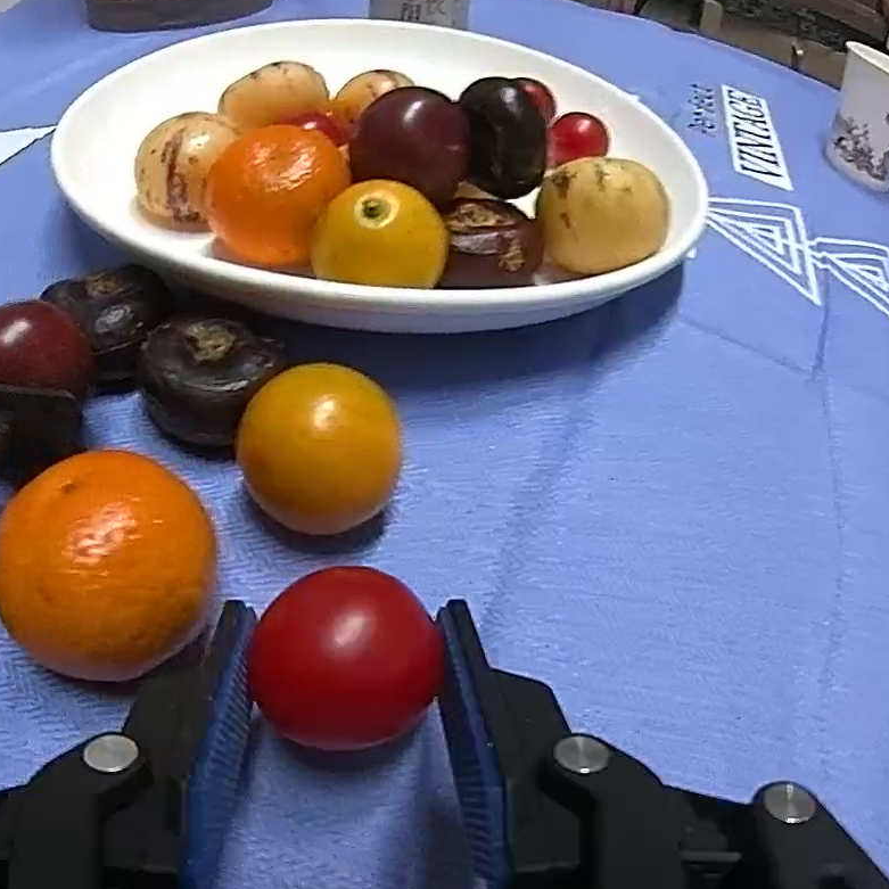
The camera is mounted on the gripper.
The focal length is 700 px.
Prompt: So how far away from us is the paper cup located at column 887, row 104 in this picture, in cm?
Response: approximately 28.7 cm

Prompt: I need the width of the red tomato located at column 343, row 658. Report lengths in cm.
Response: approximately 3.0 cm

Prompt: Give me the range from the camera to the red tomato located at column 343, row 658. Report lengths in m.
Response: approximately 0.100 m

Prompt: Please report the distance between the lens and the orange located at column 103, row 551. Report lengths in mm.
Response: approximately 116 mm

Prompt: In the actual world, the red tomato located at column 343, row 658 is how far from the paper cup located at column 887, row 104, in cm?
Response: approximately 45.0 cm

